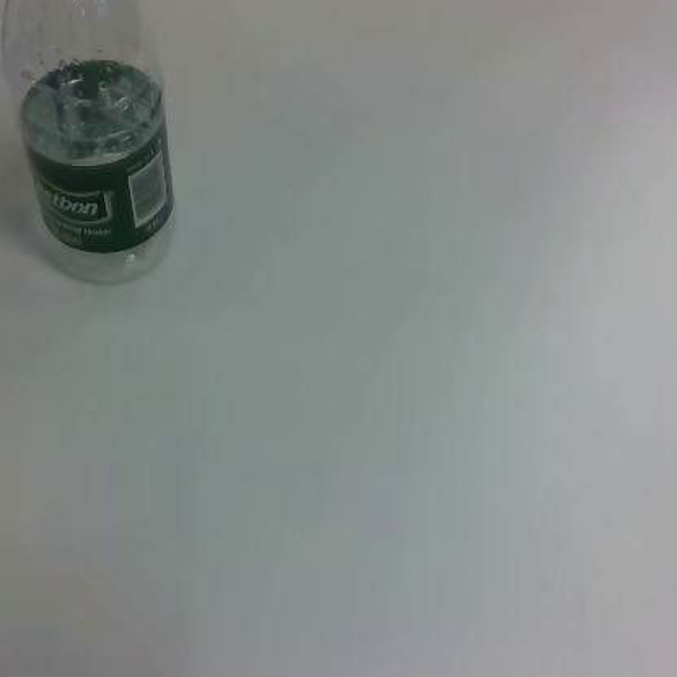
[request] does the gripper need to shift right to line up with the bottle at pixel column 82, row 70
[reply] no
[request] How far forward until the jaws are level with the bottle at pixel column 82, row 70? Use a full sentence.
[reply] Projected onto the approach axis, the distance from the fingertips to the bottle at pixel column 82, row 70 comes to 27.2 cm.
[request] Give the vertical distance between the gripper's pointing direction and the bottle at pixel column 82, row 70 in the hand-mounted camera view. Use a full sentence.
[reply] For the arm to point straight at the bottle at pixel column 82, row 70, its up/down shift in the gripper's own frame is 2.7 cm up.
